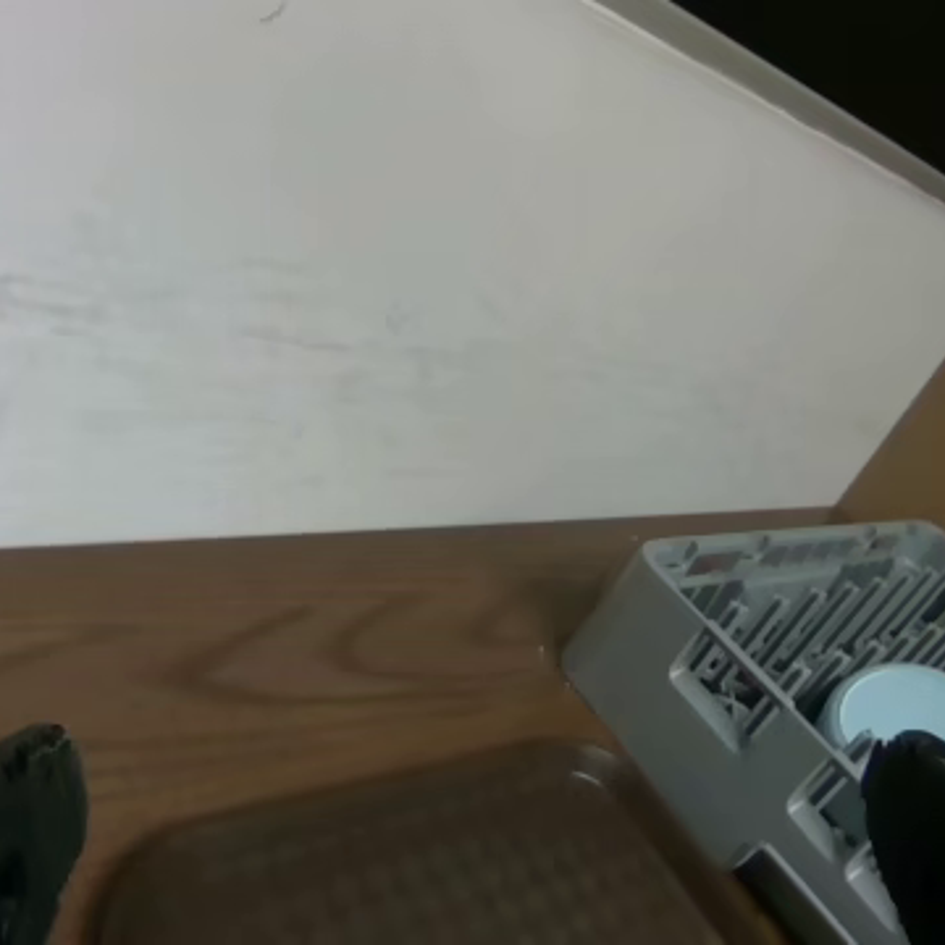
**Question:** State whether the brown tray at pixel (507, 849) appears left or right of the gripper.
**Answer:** right

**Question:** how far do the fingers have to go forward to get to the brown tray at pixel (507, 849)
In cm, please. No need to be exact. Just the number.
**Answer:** 23

